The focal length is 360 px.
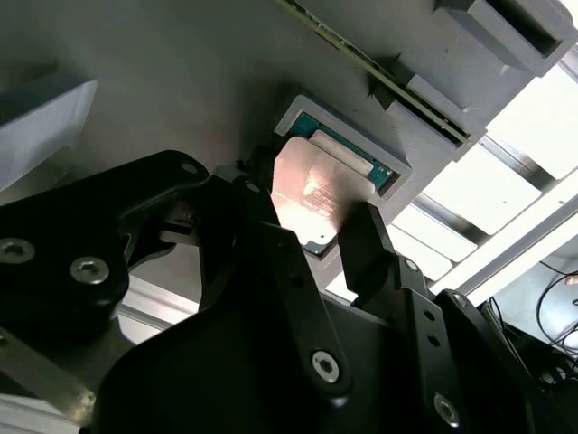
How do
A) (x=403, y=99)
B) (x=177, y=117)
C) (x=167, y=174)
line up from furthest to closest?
(x=177, y=117), (x=403, y=99), (x=167, y=174)

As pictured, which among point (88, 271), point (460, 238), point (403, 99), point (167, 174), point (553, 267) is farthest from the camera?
point (553, 267)

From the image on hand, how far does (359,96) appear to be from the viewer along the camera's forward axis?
14.1 cm

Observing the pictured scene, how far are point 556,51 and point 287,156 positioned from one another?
93mm

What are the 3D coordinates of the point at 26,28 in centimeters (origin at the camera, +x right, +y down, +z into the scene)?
(-9.5, -6.8, 12.9)

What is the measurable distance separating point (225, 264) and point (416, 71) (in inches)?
3.97

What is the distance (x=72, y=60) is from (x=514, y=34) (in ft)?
0.502

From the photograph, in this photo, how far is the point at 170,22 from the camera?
0.417ft

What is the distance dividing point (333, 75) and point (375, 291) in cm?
8.1

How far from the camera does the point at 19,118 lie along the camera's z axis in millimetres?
105

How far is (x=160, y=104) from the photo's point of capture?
14.4 cm

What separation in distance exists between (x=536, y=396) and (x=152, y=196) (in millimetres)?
102

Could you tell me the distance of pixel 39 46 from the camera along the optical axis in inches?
5.21

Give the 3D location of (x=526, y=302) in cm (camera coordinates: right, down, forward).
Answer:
(82.3, 29.9, 121.9)

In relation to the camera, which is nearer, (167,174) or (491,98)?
(167,174)

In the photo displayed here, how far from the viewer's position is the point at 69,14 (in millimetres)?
126

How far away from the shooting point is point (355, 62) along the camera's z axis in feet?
0.438

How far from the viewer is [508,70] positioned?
13.5 cm

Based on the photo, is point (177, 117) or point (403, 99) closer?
point (403, 99)

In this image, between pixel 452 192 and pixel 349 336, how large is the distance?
12.2 cm

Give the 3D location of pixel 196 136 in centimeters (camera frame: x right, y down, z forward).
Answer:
(-3.8, -3.3, 15.1)

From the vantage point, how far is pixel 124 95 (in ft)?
0.466
